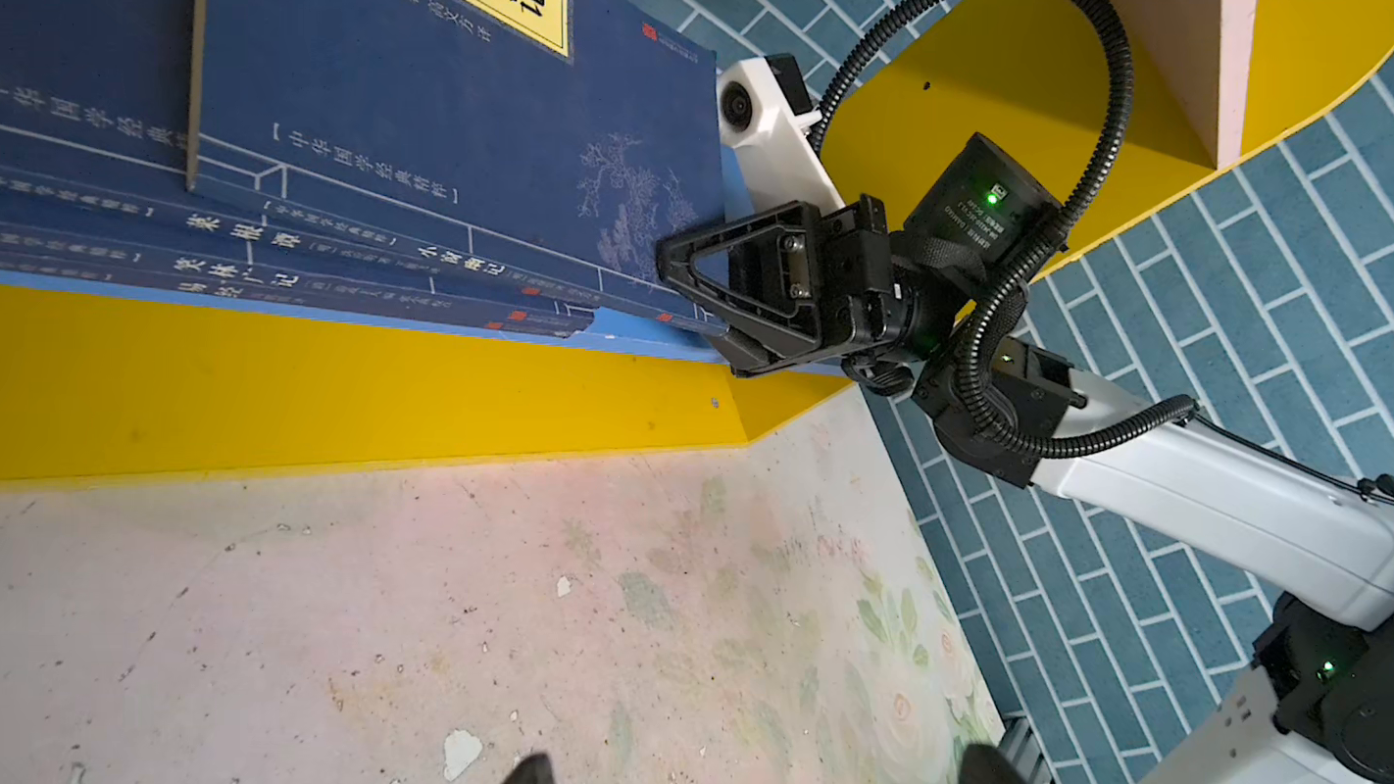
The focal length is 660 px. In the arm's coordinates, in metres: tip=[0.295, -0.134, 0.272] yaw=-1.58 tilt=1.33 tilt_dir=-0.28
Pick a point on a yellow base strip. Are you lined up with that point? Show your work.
Yellow base strip: at (248, 383)
Going straight down, the gripper lands: below the picture
Gap right in the picture ≈ -0.070 m
Gap up in the picture ≈ 0.185 m
Picture right, in the arm's axes = (cos(yaw), sin(yaw)) = (cos(-1.58), sin(-1.58)) = (-0.009, -1.000)
Picture up, in the arm's axes = (-sin(yaw), cos(yaw)) = (1.000, -0.009)
Move = gap right * picture right + gap up * picture up = -0.070 * (-0.009, -1.000) + 0.185 * (1.000, -0.009) = (0.186, 0.068) m
New position = tip + move = (0.295, -0.134) + (0.186, 0.068) = (0.481, -0.066) m
Length of the move = sqrt(0.186^2 + 0.068^2) = 0.198 m
Lined up (within 0.02 m)? 0.198 >= 0.02, so no
